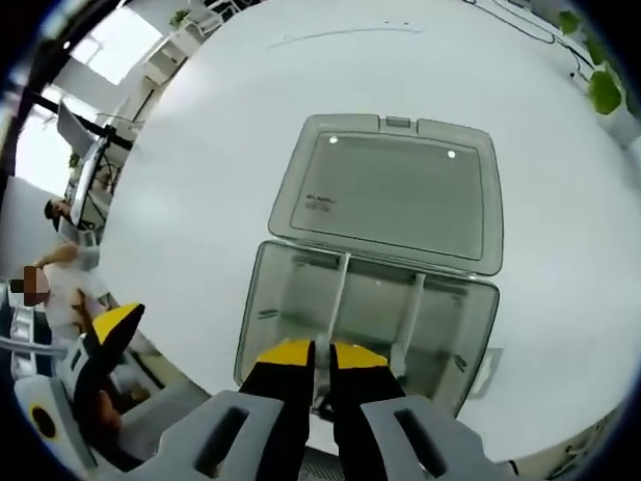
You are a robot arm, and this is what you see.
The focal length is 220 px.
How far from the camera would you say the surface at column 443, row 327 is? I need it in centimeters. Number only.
13.7
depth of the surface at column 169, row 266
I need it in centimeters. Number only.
24.4
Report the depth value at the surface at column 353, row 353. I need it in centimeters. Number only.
9.3
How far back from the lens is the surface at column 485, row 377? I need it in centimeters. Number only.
8.6
